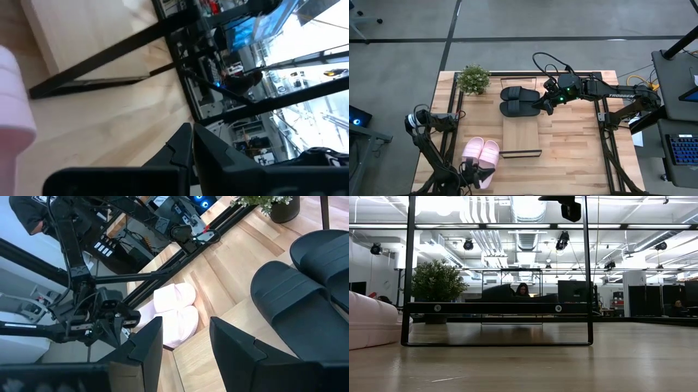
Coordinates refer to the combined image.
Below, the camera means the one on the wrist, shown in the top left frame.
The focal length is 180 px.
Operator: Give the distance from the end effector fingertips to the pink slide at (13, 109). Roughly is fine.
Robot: 5 in.
